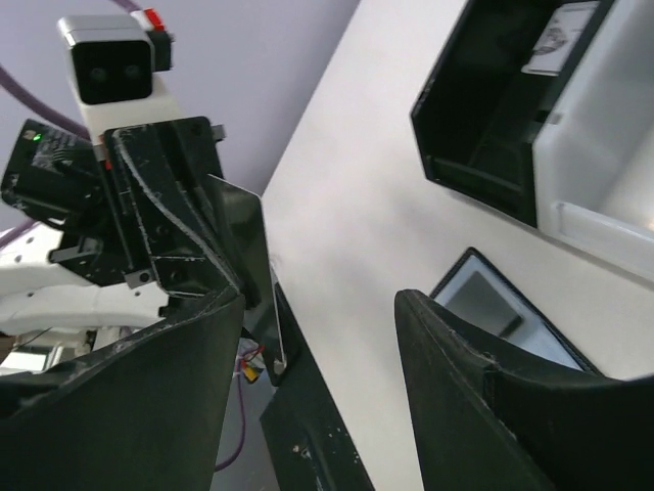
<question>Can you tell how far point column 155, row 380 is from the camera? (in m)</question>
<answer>Point column 155, row 380 sits 0.072 m from the camera.</answer>
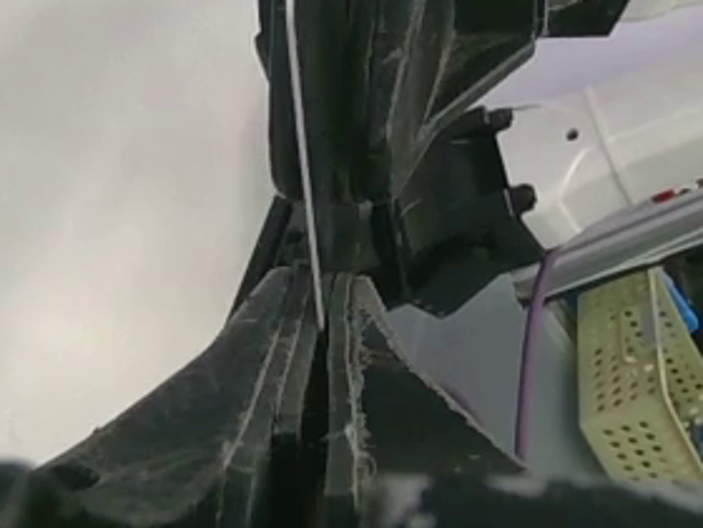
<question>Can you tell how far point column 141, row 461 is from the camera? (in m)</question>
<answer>Point column 141, row 461 sits 0.077 m from the camera.</answer>
